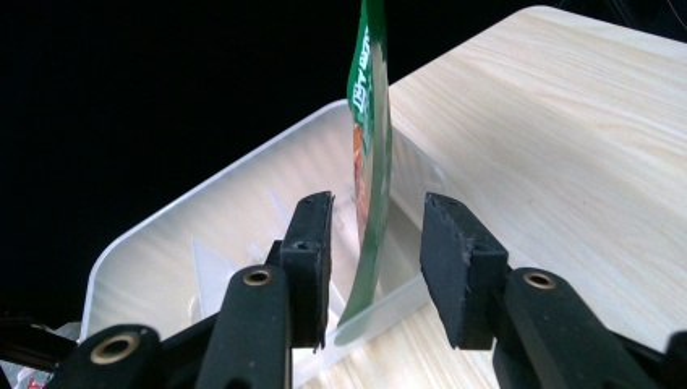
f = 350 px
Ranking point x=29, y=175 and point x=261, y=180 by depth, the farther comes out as point x=29, y=175.
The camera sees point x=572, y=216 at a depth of 24.8 cm.
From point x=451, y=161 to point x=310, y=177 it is 12.9 cm.
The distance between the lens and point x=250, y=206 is 29.7 cm.
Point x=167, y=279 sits 29.8 cm from the camera.
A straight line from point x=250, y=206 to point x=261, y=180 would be 2.6 cm long.
